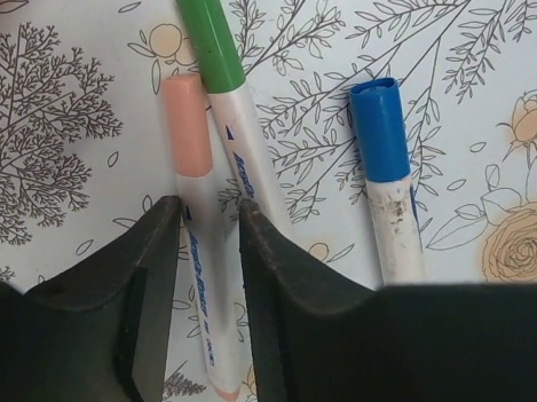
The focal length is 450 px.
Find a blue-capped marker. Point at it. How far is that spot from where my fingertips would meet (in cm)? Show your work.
Where the fingertips would meet: at (205, 207), depth: about 14.9 cm
Blue-capped marker: at (374, 100), depth: about 13.7 cm
Ahead = object depth - fingertip depth = 13.7 - 14.9 = -1.2 cm
Right of the fingertips: about 5.2 cm
Down from the fingertips: about -3.4 cm
Distance = sqrt(ahead^2 + right^2 + down^2) = sqrt((-1.2)^2 + 5.2^2 + (-3.4)^2) = 6.3 cm
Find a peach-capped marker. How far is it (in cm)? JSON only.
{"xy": [181, 91], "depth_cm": 13.4}
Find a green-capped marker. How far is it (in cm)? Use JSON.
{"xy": [199, 5], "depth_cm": 12.5}
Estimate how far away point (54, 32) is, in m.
0.130
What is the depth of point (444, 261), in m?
0.175
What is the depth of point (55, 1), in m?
0.128
